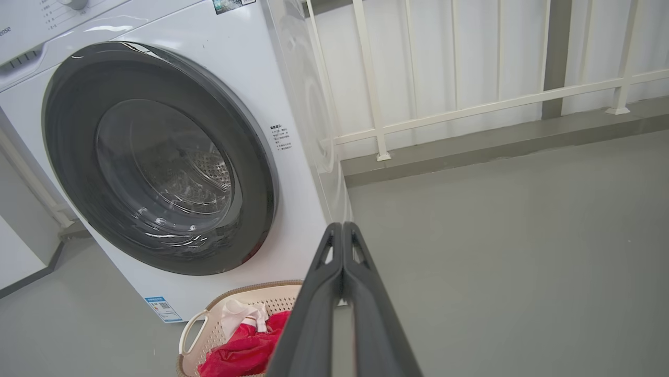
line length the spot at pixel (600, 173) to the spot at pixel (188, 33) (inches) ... 55
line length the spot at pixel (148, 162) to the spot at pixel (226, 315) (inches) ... 17
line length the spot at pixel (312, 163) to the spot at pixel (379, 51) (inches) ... 43
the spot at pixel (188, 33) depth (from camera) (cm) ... 41
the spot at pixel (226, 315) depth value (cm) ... 66
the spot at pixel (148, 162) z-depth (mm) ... 575
